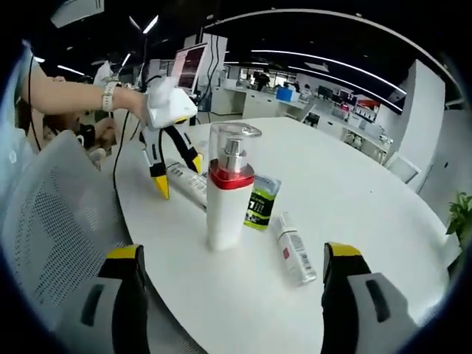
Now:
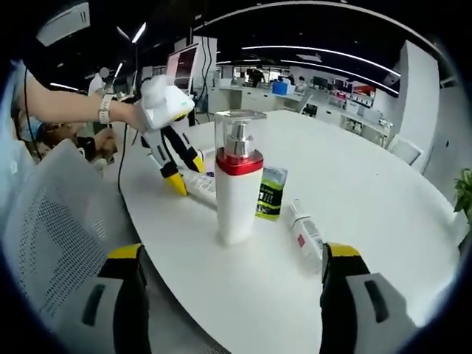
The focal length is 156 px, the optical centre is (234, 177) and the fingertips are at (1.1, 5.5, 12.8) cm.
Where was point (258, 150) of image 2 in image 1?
[250, 165]
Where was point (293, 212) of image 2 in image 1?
[281, 225]
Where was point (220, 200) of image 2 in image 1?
[210, 210]
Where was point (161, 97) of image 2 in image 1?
[165, 99]
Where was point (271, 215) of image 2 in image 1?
[260, 225]
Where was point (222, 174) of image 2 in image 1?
[213, 186]
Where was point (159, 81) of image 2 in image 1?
[165, 82]
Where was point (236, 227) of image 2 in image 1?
[224, 235]
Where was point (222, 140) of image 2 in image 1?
[216, 153]
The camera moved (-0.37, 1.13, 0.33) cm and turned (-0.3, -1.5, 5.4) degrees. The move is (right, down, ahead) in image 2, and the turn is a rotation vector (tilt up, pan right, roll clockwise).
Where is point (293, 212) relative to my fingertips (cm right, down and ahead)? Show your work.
Same point in image 1: (281, 225)
Lens distortion: small
Corrected for the turn = (281, 225) rotated by (0.3, 1.5, -5.4) degrees = (290, 220)
Shift in y = 220 - 212 = 8 px, too small to triangulate
Estimated depth ≈ 21.7 cm
Right of the camera ≈ 8.9 cm
Down from the camera ≈ 5.3 cm
From the fingertips = (right, down, depth) - fingertips = (8.9, 5.3, 21.7) - (1.1, 5.5, 12.8) = (7.8, -0.2, 8.9) cm
Between the fingers? no
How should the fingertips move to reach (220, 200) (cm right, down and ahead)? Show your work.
Same point in image 1: (210, 210)
Lens distortion: small
Corrected for the turn = (210, 210) rotated by (0.3, 1.5, -5.4) degrees = (217, 211)
Shift in y = 211 - 200 = 11 px
Pixels from centre = 211 - 177 = 34 px
Depth = (focal length · move down - pixels from centre · move ahead) / shift = (156 · 1.13 - 34 · 0.33) / 11 = (176.28 - 11.22) / 11 = 165.06 / 11 = 15.0 cm
Right of the camera = (x - centre x) · depth / focal length = (220 - 234) · 15.0 / 156 = -1.3 cm
Down from the camera = (y - centre y) · depth / focal length = (200 - 177) · 15.0 / 156 = 2.2 cm
From the fingertips = (right, down, depth) - fingertips = (-1.3, 2.2, 15.0) - (1.1, 5.5, 12.8) = (-2.4, -3.3, 2.2) cm
Between the fingers? no
